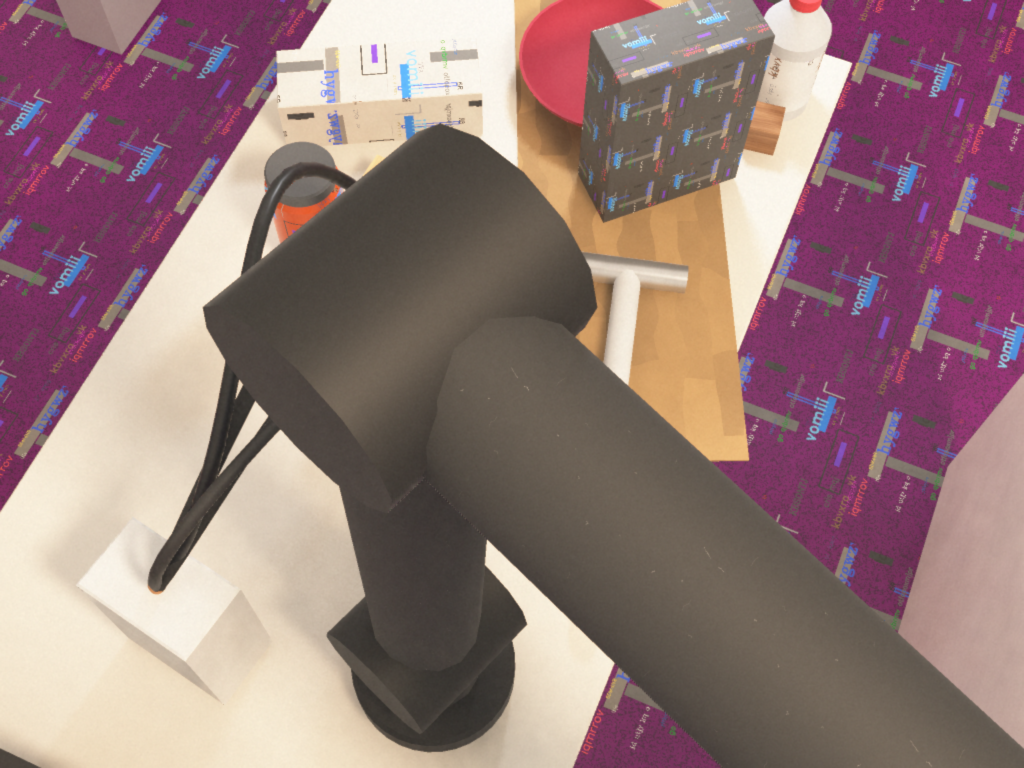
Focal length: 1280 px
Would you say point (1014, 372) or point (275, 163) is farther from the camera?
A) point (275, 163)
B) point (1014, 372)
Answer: B) point (1014, 372)
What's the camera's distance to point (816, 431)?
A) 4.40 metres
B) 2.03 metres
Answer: B) 2.03 metres
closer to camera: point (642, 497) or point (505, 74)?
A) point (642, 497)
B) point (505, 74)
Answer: A) point (642, 497)
